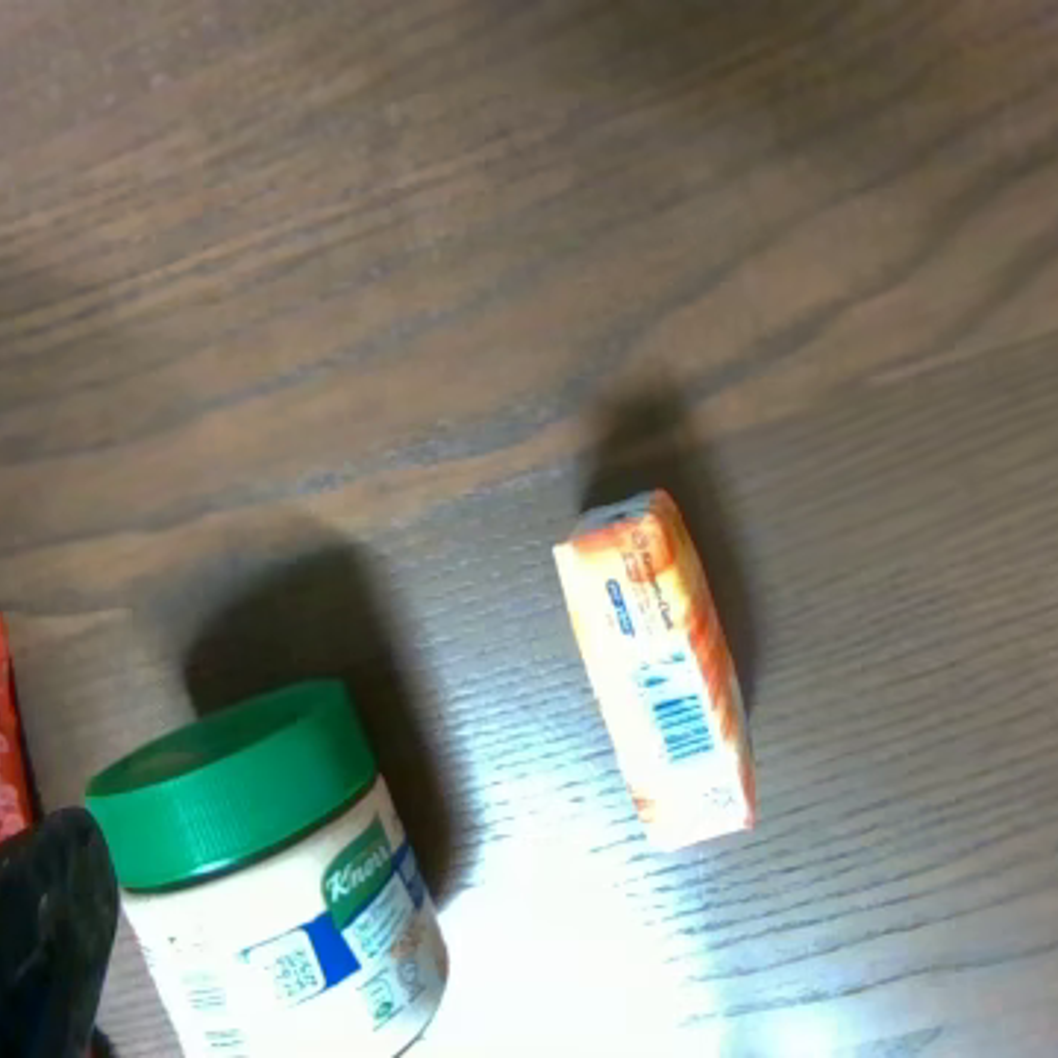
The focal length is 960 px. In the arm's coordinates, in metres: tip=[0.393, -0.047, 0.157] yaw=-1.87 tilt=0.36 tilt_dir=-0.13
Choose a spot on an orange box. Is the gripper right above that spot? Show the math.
Orange box: at (659, 665)
Spot straight below the gripper: (603, 646)
Offset right in the image ≈ 0.012 m
Offset up in the image ≈ -0.004 m
Image right, in the arm's axes = (cos(yaw), sin(yaw)) = (cos(-1.87), sin(-1.87)) = (-0.295, -0.956)
Image up, in the arm's axes = (-sin(yaw), cos(yaw)) = (0.956, -0.295)
Move = offset right × image right + offset up × image up = 0.012 × (-0.295, -0.956) + (-0.004) × (0.956, -0.295) = (-0.007, -0.010) m
New position = tip + move = (0.393, -0.047) + (-0.007, -0.010) = (0.386, -0.057) m
Distance to move = √((-0.007)² + (-0.010)²) = 0.012 m
Lined up (within 0.02 m)? 0.012 < 0.02, so yes
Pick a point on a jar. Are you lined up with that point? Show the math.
Jar: at (274, 894)
Spot straight below the gripper: (603, 646)
Offset right in the image ≈ -0.071 m
Offset up in the image ≈ -0.055 m
Image right, in the arm's axes = (cos(yaw), sin(yaw)) = (cos(-1.87), sin(-1.87)) = (-0.295, -0.956)
Image up, in the arm's axes = (-sin(yaw), cos(yaw)) = (0.956, -0.295)
Move = offset right × image right + offset up × image up = -0.071 × (-0.295, -0.956) + (-0.055) × (0.956, -0.295) = (-0.032, 0.084) m
New position = tip + move = (0.393, -0.047) + (-0.032, 0.084) = (0.361, 0.037) m
Distance to move = √((-0.032)² + 0.084²) = 0.090 m
Lined up (within 0.02 m)? 0.090 ≥ 0.02, so no
